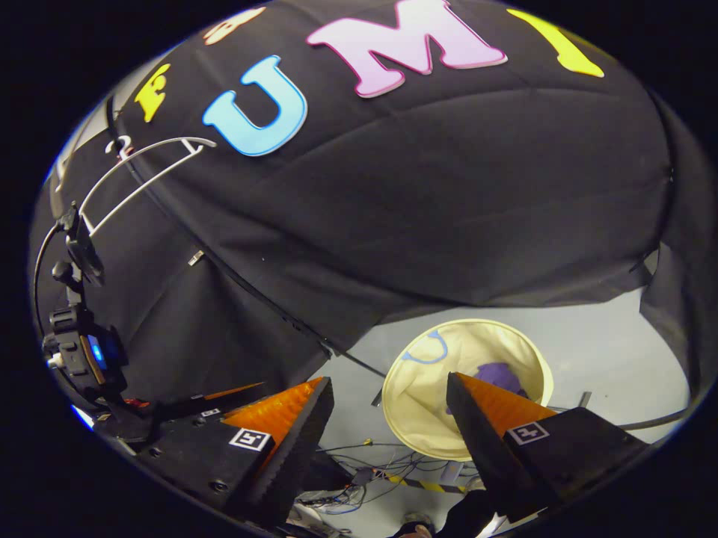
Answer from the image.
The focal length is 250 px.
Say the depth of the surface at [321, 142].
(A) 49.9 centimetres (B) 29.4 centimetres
(A)
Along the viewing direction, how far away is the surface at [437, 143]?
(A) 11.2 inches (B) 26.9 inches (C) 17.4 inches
(C)
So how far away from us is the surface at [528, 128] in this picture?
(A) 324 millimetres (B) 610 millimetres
(A)
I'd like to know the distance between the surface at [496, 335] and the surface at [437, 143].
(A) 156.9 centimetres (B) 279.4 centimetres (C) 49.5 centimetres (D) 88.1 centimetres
(C)
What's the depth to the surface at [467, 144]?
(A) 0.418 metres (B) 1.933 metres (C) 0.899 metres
(A)
